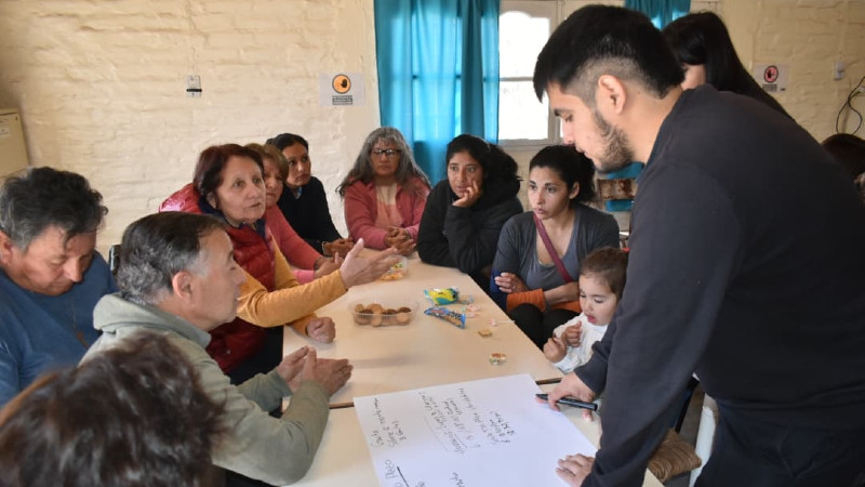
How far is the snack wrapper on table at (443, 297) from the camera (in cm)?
210.5
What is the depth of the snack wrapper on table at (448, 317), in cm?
193.4
